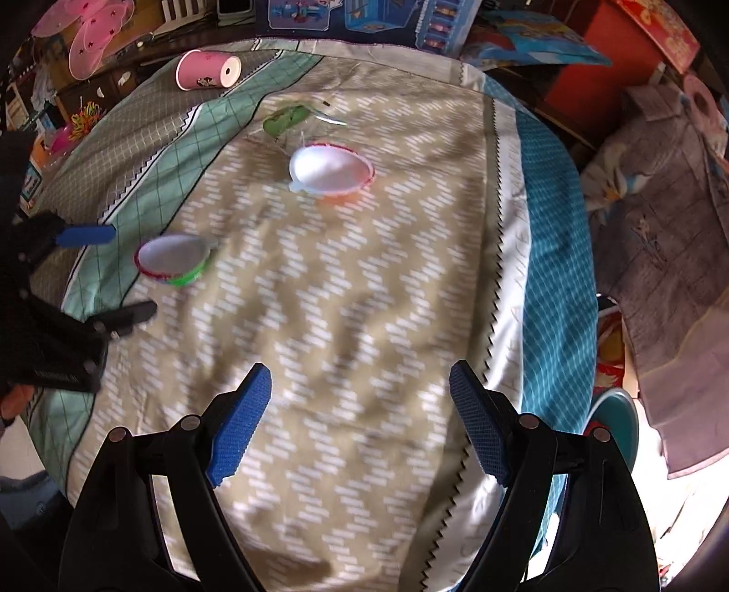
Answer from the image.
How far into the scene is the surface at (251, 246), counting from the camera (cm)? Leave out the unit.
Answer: 20.5
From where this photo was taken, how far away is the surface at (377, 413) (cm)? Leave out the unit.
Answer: 17.7
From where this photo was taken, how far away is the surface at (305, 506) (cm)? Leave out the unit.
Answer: 14.6
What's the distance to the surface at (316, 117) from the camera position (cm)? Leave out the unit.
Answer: 22.3
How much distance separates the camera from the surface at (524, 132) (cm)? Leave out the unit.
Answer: 32.5
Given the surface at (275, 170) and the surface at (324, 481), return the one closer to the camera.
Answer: surface at (324, 481)
